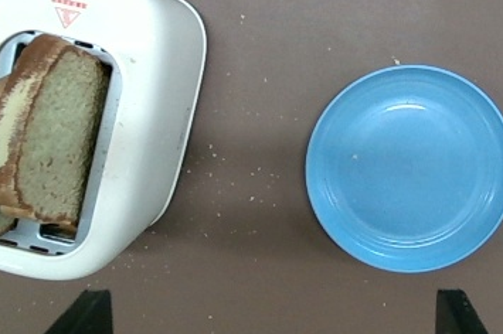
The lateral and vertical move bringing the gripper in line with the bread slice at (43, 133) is 14.2 cm left and 2.7 cm up.
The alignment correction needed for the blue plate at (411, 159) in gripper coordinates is 10.8 cm right and 3.4 cm down.
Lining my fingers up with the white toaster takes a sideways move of 10.1 cm left.
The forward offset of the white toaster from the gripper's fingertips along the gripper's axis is 21.5 cm.
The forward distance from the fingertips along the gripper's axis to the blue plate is 36.9 cm.
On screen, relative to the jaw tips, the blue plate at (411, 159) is higher.
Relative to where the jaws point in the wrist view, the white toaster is 8.4 cm up.
